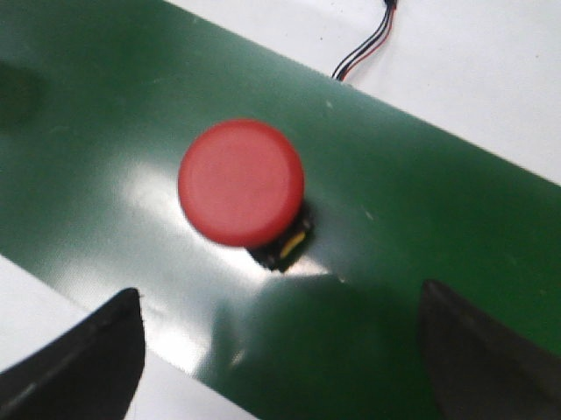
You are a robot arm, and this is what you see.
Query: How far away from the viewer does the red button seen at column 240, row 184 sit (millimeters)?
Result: The depth of the red button seen at column 240, row 184 is 121 mm.
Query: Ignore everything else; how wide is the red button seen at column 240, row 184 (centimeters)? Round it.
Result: The real width of the red button seen at column 240, row 184 is roughly 4 cm.
